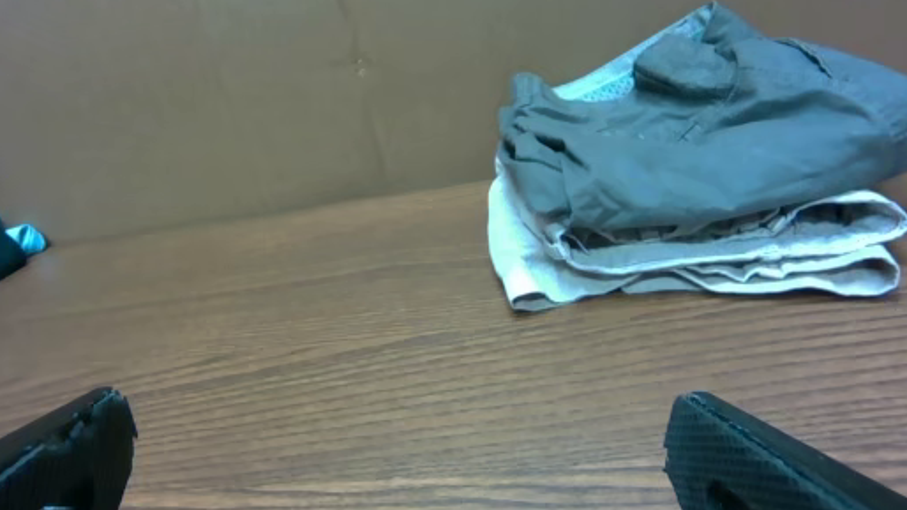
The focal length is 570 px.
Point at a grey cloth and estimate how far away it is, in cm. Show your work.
Pixel: (763, 124)
Opposite edges: (506, 167), (889, 70)
Size in pixels = √((889 - 506)² + (167 - 70)²) = 395 px
Actual size ≈ 28.0 cm
Distance from the camera = focal length · actual size / size in pixels = 570 · 28.0 / 395 = 40.4 cm
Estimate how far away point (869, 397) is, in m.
0.290
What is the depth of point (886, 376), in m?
0.299
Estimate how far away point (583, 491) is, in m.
0.278
